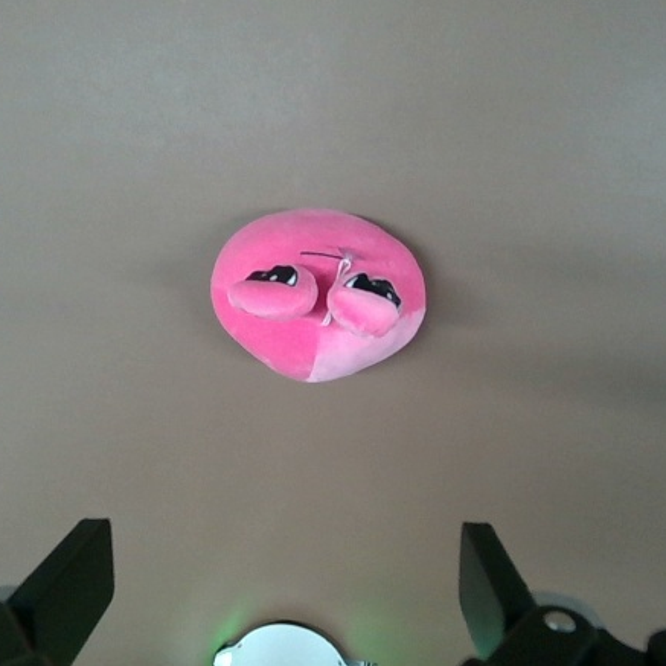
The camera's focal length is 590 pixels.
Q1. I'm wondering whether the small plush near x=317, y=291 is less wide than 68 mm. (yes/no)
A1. No.

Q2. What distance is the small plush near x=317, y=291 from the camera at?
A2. Roughly 17.5 in from the viewpoint.

